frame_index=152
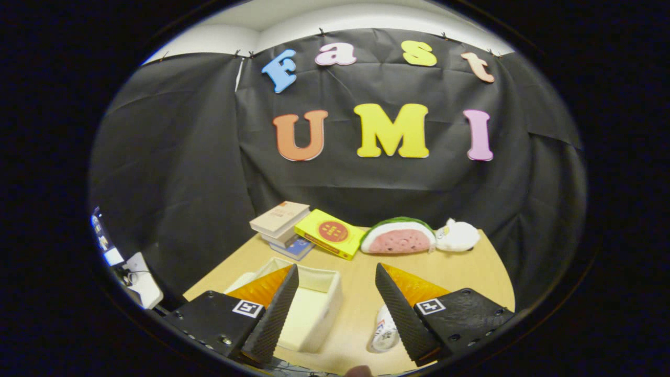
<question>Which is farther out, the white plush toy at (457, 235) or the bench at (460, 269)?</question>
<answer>white plush toy</answer>
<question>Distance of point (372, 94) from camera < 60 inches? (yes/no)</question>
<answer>yes</answer>
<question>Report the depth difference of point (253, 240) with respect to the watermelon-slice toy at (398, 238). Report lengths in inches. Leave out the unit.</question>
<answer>6.1</answer>
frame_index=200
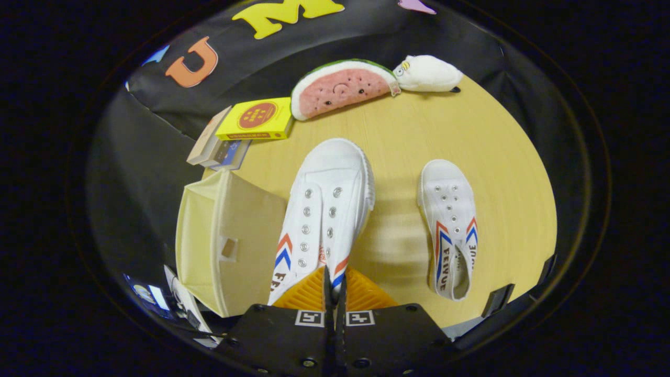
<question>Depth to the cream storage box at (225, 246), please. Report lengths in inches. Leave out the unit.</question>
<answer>7.2</answer>
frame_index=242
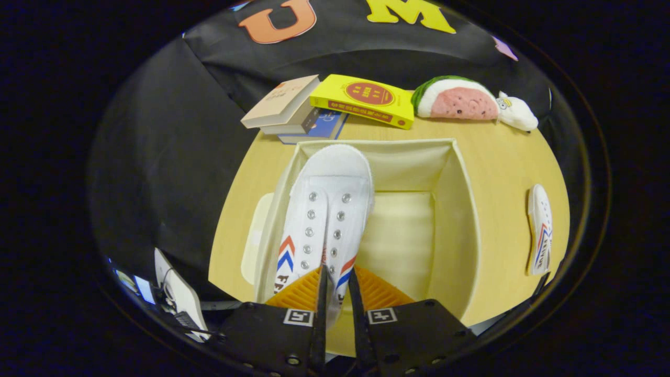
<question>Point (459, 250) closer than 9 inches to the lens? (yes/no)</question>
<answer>yes</answer>
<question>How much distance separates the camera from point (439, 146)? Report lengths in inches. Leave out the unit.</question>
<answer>6.4</answer>
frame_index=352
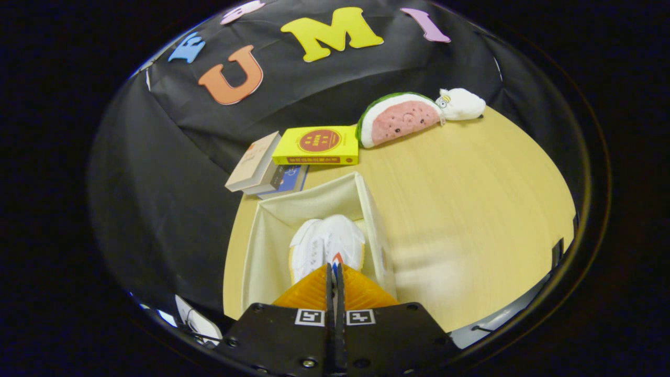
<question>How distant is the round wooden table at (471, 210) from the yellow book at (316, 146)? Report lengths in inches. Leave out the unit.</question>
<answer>17.8</answer>
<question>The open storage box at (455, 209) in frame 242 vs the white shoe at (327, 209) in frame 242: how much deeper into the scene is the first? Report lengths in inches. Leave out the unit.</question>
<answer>1.1</answer>
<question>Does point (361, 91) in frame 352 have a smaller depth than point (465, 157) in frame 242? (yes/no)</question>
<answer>no</answer>
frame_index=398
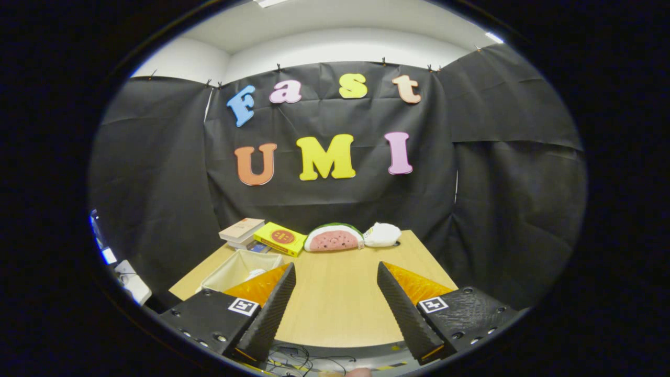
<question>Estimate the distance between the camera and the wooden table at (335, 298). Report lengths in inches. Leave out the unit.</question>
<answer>17.5</answer>
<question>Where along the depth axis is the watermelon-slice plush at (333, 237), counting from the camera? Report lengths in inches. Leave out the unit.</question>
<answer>31.2</answer>
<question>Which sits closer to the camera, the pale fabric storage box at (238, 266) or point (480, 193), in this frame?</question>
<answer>pale fabric storage box at (238, 266)</answer>
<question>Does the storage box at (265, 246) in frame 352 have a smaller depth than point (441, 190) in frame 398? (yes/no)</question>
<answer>yes</answer>
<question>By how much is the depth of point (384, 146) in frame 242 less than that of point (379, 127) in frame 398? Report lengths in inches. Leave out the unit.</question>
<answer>32.8</answer>
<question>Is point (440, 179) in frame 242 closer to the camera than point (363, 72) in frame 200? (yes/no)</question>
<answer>yes</answer>
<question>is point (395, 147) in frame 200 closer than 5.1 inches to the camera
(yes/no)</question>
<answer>no</answer>
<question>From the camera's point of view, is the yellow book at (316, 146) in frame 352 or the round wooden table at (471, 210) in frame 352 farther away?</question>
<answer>yellow book</answer>
